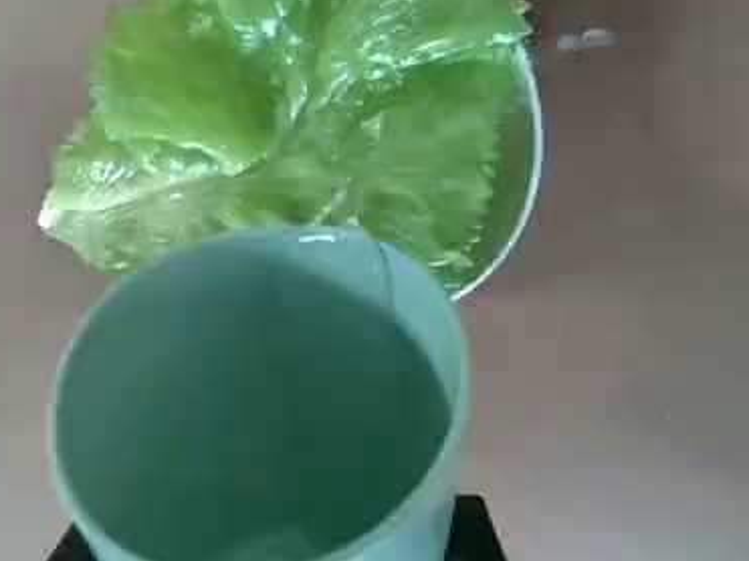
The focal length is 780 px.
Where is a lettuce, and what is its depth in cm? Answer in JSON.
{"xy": [291, 61], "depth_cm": 21.0}
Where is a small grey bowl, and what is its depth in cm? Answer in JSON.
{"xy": [521, 164], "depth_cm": 19.9}
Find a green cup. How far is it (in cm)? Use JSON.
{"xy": [259, 457], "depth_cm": 17.4}
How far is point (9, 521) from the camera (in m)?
0.487
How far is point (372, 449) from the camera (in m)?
0.169
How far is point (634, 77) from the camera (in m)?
0.223
